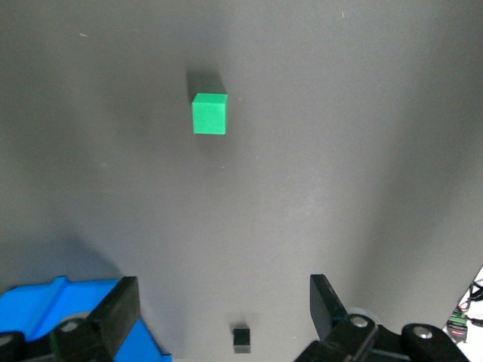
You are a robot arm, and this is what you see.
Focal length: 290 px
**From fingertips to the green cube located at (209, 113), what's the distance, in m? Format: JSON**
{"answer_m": 0.207}

